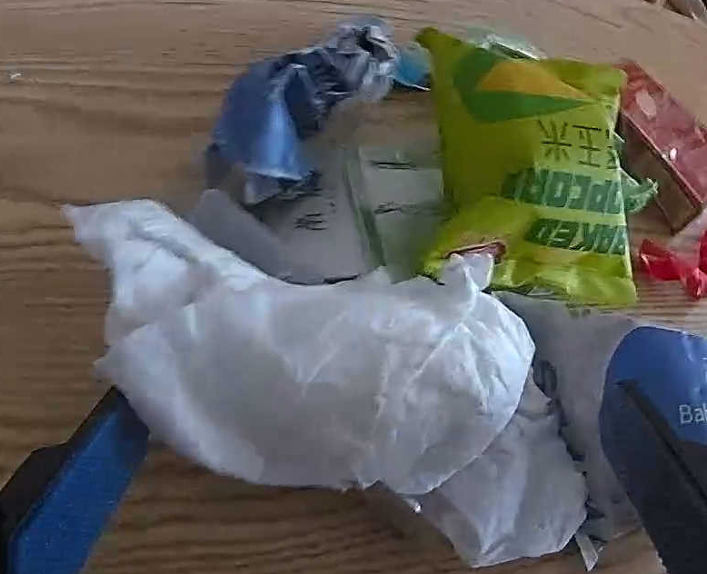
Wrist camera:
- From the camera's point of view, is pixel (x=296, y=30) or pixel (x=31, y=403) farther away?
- pixel (x=296, y=30)
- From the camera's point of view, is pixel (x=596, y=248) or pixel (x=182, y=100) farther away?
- pixel (x=182, y=100)
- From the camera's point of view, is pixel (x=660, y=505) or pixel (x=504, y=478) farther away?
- pixel (x=504, y=478)
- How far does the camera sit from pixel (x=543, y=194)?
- ~140 mm
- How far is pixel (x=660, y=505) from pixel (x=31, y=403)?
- ~147 mm
